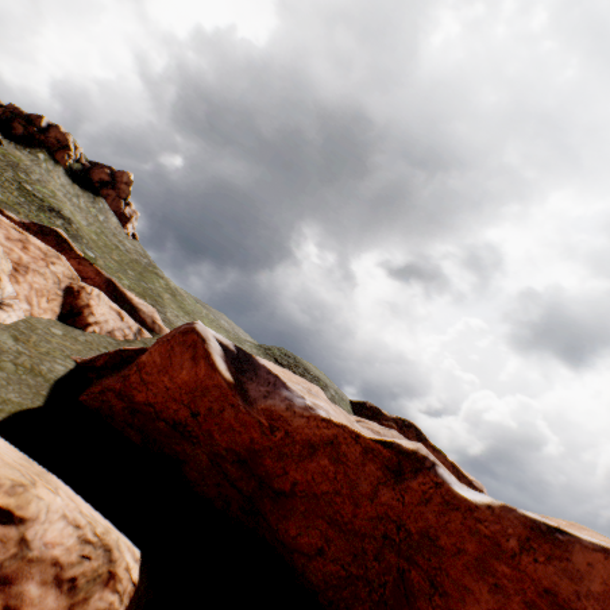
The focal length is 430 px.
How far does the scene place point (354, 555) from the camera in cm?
1595

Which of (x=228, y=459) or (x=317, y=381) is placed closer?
(x=228, y=459)

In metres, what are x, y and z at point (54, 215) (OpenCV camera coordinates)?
(-26.33, -9.75, 48.28)

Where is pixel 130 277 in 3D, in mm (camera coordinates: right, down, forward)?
(-18933, -3236, 49665)

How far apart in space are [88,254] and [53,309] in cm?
2026

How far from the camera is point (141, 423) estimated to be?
19529mm

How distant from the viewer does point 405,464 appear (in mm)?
15193

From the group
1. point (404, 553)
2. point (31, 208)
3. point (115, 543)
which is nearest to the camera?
point (115, 543)

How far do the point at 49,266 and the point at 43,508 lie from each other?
2164cm

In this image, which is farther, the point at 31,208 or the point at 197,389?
the point at 31,208

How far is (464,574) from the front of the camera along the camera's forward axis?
44.4 ft

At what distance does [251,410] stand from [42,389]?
28.7 feet

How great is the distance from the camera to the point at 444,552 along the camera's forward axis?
13957 mm

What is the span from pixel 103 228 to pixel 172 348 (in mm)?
49860

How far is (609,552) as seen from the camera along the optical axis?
41.2 feet

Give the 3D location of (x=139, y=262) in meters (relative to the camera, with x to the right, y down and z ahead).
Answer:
(-22.19, -6.03, 61.27)

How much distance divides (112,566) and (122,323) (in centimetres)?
2338

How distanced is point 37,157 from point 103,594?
64.7 m

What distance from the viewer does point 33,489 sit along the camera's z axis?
32.6 feet

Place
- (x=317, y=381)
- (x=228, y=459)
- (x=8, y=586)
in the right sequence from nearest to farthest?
(x=8, y=586), (x=228, y=459), (x=317, y=381)

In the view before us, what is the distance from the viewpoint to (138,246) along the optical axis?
69797mm

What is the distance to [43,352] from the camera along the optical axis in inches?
872

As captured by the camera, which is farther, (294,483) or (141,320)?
(141,320)
